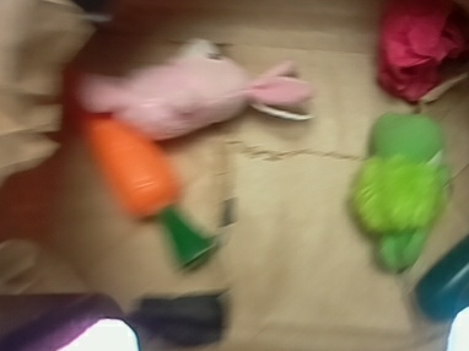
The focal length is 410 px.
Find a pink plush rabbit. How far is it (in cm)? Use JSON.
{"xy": [189, 91], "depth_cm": 19.5}
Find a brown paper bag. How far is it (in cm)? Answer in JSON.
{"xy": [12, 96], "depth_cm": 13.6}
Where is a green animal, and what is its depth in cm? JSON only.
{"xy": [399, 188], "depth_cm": 18.9}
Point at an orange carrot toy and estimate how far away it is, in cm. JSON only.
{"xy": [140, 176], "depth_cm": 20.1}
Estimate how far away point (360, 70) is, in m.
0.231
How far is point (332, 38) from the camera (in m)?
0.233
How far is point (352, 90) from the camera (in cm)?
23.0
